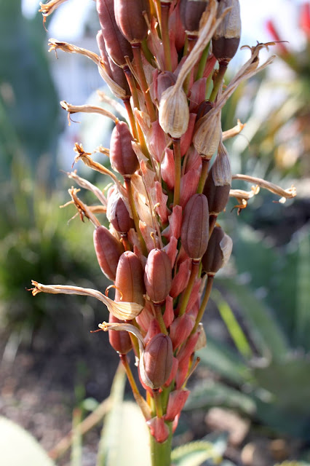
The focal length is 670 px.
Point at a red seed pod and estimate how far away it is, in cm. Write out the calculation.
Position in the image: (196, 226)
Opposite edges: (193, 258), (197, 194)
Size in the image = √((197 − 193)² + (258 − 194)²) = 64 px
Actual size ≈ 2.4 cm
Distance from the camera = focal length × actual size ÷ size in the image = 670 × 2.4 ÷ 64 = 25.1 cm
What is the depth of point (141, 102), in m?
0.255
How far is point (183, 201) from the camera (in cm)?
25.7
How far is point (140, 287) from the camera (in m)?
0.258
